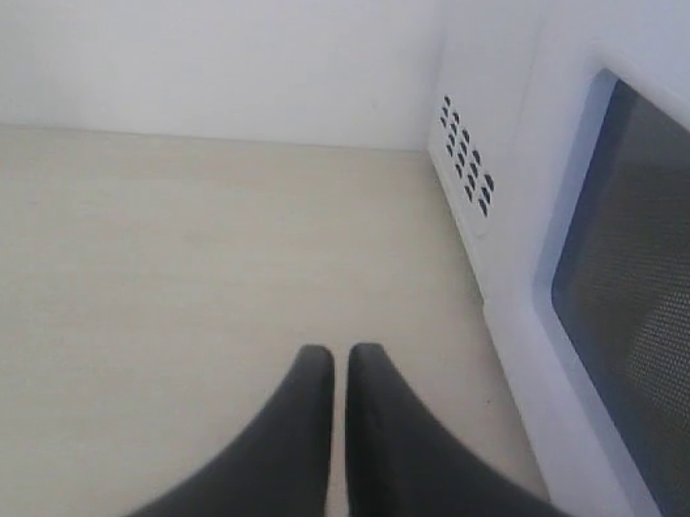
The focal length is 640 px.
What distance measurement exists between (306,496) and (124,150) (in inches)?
23.51

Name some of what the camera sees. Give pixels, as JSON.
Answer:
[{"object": "door", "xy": [677, 351]}]

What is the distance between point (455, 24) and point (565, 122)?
24.6 cm

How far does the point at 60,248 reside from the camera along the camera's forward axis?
47.2 centimetres

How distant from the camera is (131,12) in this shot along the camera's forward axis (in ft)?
1.835

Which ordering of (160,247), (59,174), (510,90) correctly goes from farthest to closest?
(59,174) → (160,247) → (510,90)

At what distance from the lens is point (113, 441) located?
333 mm

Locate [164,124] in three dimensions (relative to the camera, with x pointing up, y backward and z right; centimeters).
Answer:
(13.1, -62.9, -17.7)

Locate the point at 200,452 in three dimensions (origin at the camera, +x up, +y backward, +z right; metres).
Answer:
(-0.099, -0.333, -0.074)

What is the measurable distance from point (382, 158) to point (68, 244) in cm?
31.2

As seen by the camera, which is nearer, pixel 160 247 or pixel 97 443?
pixel 97 443

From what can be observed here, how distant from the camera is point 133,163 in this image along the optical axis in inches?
23.33

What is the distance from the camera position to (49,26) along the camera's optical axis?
1.854ft

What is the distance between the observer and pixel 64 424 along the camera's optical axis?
1.117 feet

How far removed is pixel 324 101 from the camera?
2.028 ft

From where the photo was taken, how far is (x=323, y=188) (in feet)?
1.926

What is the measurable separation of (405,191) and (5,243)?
0.332 metres
